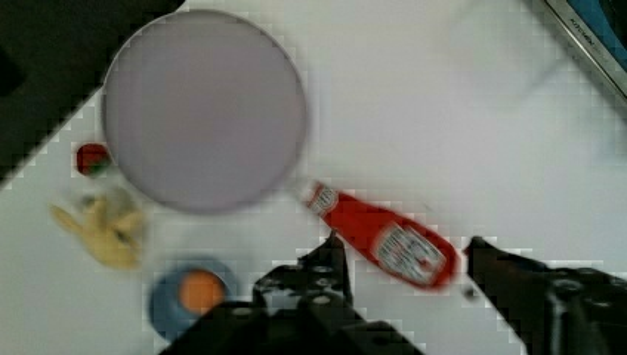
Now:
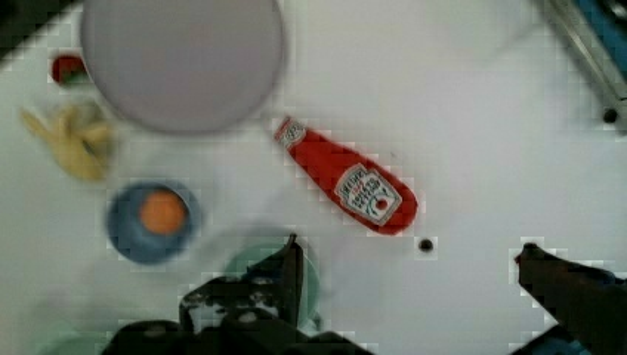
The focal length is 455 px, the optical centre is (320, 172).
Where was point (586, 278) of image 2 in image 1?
on the gripper
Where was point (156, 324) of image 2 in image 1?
on the gripper
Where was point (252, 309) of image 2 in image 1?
on the gripper
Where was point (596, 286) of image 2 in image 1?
on the gripper
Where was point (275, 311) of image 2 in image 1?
on the gripper
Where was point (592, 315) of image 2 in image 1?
on the gripper
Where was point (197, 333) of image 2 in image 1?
on the gripper
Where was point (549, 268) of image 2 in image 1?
on the gripper
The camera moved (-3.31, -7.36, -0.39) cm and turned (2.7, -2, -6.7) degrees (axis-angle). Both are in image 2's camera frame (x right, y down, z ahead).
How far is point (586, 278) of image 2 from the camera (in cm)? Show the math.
Same point in image 1: it moves with the camera, so can't triangulate
Depth: about 13.2 cm
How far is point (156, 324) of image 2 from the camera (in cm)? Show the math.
Same point in image 1: it moves with the camera, so can't triangulate
Depth: about 9.7 cm
